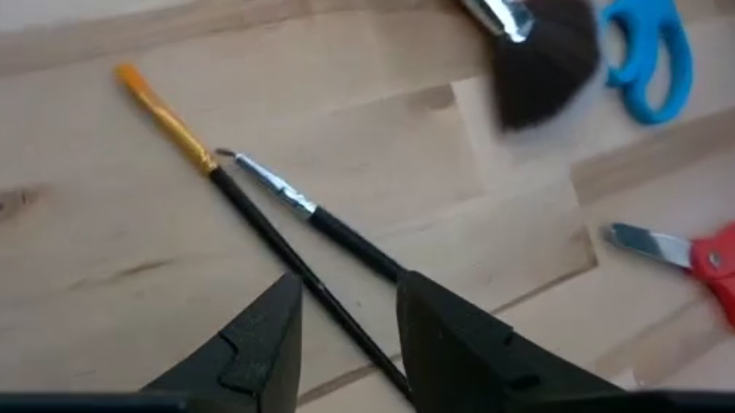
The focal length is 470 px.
Suppose a toss meant for the thin black paintbrush at (314, 213) hit the thin brush at (126, 72) instead. Did it go wide to the left or right of the target, as seen by the camera?
left

If this photo were rotated 90 degrees counterclockwise, would the thin brush at (126, 72) end up nearer the top or bottom?
bottom

